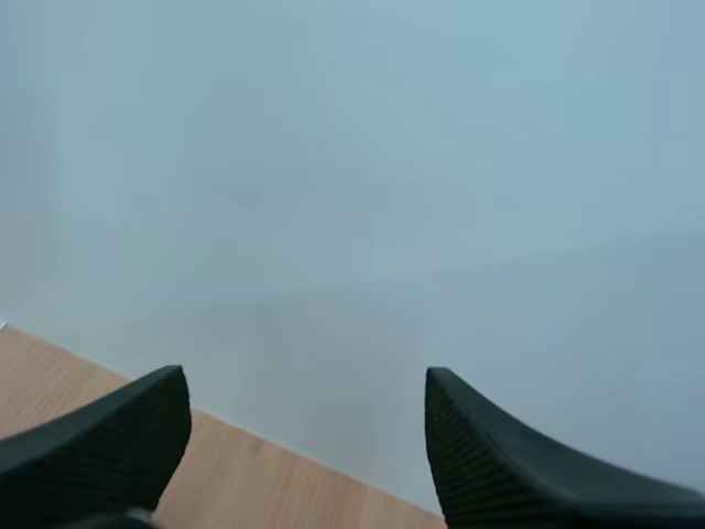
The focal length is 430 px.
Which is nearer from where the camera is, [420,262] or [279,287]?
[420,262]

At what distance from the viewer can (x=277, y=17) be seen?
0.226m

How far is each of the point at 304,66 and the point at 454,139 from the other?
0.094m

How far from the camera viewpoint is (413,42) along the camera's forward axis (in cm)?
22.0

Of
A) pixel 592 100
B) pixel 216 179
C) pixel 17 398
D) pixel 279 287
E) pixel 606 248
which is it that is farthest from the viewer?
pixel 17 398

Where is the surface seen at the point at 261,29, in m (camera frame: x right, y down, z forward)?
(-0.051, -0.130, 0.231)

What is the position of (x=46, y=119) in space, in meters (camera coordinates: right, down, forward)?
(-0.212, -0.102, 0.291)

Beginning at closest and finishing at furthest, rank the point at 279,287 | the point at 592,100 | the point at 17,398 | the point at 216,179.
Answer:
the point at 592,100 → the point at 216,179 → the point at 279,287 → the point at 17,398

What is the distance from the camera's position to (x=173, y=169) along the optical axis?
29.4 centimetres

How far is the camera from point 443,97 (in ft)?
0.764

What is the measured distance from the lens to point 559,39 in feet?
0.681

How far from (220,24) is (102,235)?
0.201 meters

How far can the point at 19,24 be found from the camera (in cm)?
25.8

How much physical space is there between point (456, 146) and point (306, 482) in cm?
42.2

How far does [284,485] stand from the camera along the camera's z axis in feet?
1.605

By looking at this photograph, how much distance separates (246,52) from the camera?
239mm

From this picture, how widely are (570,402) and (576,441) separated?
0.049 m

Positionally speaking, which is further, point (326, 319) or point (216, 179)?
point (326, 319)

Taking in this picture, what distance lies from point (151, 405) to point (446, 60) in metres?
0.210

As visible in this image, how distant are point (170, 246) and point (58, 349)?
342 mm

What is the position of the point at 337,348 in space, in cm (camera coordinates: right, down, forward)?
(-1.5, 6.8, 36.1)

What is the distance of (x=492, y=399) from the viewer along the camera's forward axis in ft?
1.164
